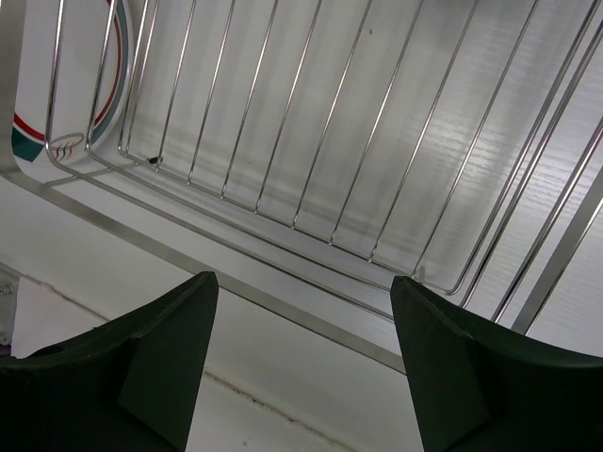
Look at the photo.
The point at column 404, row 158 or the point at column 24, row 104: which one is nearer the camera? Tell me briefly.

The point at column 404, row 158 is nearer the lens.

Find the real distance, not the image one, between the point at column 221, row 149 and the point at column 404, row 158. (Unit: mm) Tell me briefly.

Roughly 142 mm.

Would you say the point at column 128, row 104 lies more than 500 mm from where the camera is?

no

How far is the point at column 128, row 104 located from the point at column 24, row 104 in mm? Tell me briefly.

My estimate is 115 mm.

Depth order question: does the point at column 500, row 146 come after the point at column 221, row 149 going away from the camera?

no

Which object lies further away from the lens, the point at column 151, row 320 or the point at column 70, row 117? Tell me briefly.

The point at column 70, row 117 is the more distant one.

